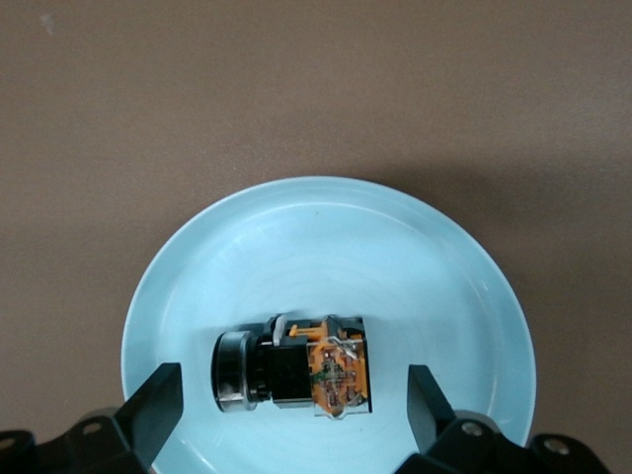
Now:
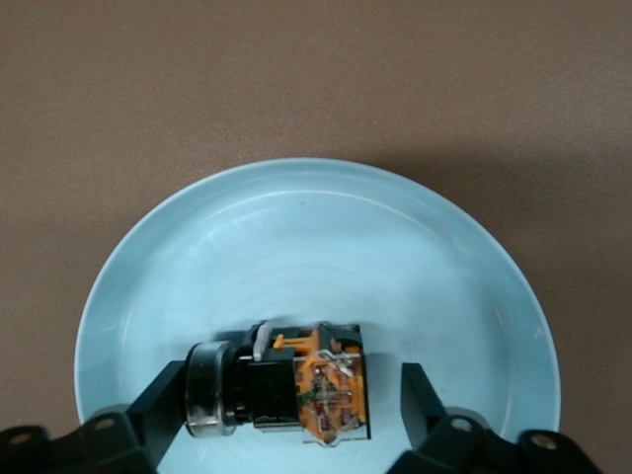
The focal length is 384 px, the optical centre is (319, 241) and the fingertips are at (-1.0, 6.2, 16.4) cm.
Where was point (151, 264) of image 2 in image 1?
[186, 265]
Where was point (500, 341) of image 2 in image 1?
[485, 332]
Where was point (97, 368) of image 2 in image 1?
[139, 353]
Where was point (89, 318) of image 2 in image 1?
[134, 313]
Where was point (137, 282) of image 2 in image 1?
[174, 282]
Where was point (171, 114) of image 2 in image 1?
[204, 136]
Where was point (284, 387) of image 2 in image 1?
[299, 368]
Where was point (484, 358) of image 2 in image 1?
[471, 347]
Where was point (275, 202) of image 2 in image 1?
[293, 213]
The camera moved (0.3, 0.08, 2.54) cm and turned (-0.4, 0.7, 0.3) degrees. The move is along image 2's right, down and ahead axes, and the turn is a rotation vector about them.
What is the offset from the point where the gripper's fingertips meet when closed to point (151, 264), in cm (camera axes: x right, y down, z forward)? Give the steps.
Match in image 1: (186, 265)
Lens distortion: small
Without the rotation = (186, 265) rotated by (0.4, -0.7, -0.3) degrees = (181, 263)
Shift in x = 181 - 151 = 30 px
Pixels from centre = 181 - 319 = -138 px
Depth = (focal length * move right - pixels from centre * move ahead) / shift = (384 * 0.3 - (-138) * 2.54) / 30 = (115.2 - (-350.52)) / 30 = 465.72 / 30 = 15.5 cm
Right of the camera = (x - centre x) * depth / focal length = (151 - 319) * 15.5 / 384 = -6.8 cm
Down from the camera = (y - centre y) * depth / focal length = (264 - 241) * 15.5 / 384 = 0.9 cm
Offset = (right, down, depth) - fingertips = (-6.8, 0.9, 15.5) - (-1.0, 6.2, 16.4) = (-5.8, -5.3, -0.9) cm
Between the fingers? no
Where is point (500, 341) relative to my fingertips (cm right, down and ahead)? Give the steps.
Match in image 1: (485, 332)
Lens distortion: small
Without the rotation = (485, 332) rotated by (0.4, -0.7, -0.3) degrees = (480, 328)
Shift in x = 480 - 500 = -20 px
Pixels from centre = 480 - 319 = 161 px
Depth = (focal length * move right - pixels from centre * move ahead) / shift = (384 * 0.3 - 161 * 2.54) / (-20) = (115.2 - 408.94) / (-20) = -293.74 / (-20) = 14.7 cm
Right of the camera = (x - centre x) * depth / focal length = (500 - 319) * 14.7 / 384 = 6.9 cm
Down from the camera = (y - centre y) * depth / focal length = (341 - 241) * 14.7 / 384 = 3.8 cm
Offset = (right, down, depth) - fingertips = (6.9, 3.8, 14.7) - (-1.0, 6.2, 16.4) = (7.9, -2.4, -1.7) cm
Between the fingers? no
